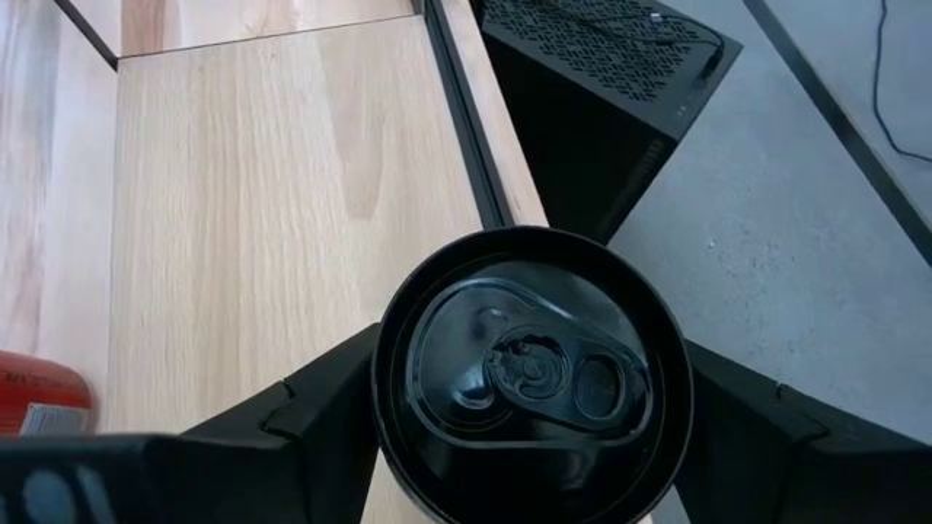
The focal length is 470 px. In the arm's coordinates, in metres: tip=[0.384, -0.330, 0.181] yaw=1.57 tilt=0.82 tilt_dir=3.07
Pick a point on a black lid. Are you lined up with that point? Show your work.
Black lid: pixel (532, 386)
Spot straight below the gripper: (517, 344)
Error right in the picture ≈ -0.004 m
Error up in the picture ≈ -0.017 m
Picture right, in the arm's axes = (cos(yaw), sin(yaw)) = (cos(1.57), sin(1.57)) = (0.001, 1.000)
Picture up, in the arm's axes = (-sin(yaw), cos(yaw)) = (-1.000, 0.001)
Move = error right × picture right + error up × picture up = -0.004 × (0.001, 1.000) + (-0.017) × (-1.000, 0.001) = (0.017, -0.004) m
Target = tip + move = (0.384, -0.330) + (0.017, -0.004) = (0.401, -0.334) m
Distance to move = √(0.017² + (-0.004)²) = 0.017 m
Lined up (within 0.02 m)? 0.017 < 0.02, so yes
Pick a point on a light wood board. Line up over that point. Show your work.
Light wood board: pixel (296, 194)
Spot straight below the gripper: (517, 344)
Error right in the picture ≈ -0.099 m
Error up in the picture ≈ 0.119 m
Picture right, in the arm's axes = (cos(yaw), sin(yaw)) = (cos(1.57), sin(1.57)) = (0.001, 1.000)
Picture up, in the arm's axes = (-sin(yaw), cos(yaw)) = (-1.000, 0.001)
Move = error right × picture right + error up × picture up = -0.099 × (0.001, 1.000) + 0.119 × (-1.000, 0.001) = (-0.119, -0.099) m
Target = tip + move = (0.384, -0.330) + (-0.119, -0.099) = (0.265, -0.429) m
Distance to move = √((-0.119)² + (-0.099)²) = 0.155 m
Lined up before the move (within 0.02 m)? 0.155 ≥ 0.02, so no
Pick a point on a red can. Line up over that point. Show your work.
Red can: pixel (47, 405)
Spot straight below the gripper: (517, 344)
Error right in the picture ≈ -0.202 m
Error up in the picture ≈ 0.006 m (measured in the arm's xy plane; from this camera angle, the point appears below the landing spot)
Picture right, in the arm's axes = (cos(yaw), sin(yaw)) = (cos(1.57), sin(1.57)) = (0.001, 1.000)
Picture up, in the arm's axes = (-sin(yaw), cos(yaw)) = (-1.000, 0.001)
Move = error right × picture right + error up × picture up = -0.202 × (0.001, 1.000) + 0.006 × (-1.000, 0.001) = (-0.006, -0.202) m
Target = tip + move = (0.384, -0.330) + (-0.006, -0.202) = (0.378, -0.532) m
Distance to move = √((-0.006)² + (-0.202)²) = 0.202 m
Lined up before the move (within 0.02 m)? 0.202 ≥ 0.02, so no
